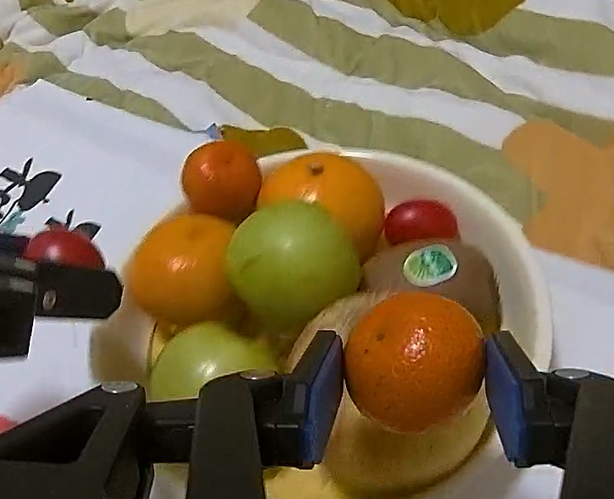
Between the spot at pixel 603,25 and the spot at pixel 438,216, which is further from where the shot was taken?

the spot at pixel 603,25

Measure how much further back the spot at pixel 258,2 is relative to the spot at pixel 534,143. Give it in cm. Roughly is fine.

24 cm

Checking: how far is the spot at pixel 407,91 from my camera right now, in cm? Roughly is fine.

70 cm

Check: the spot at pixel 301,415 nearer than 7.4 cm to camera?

no

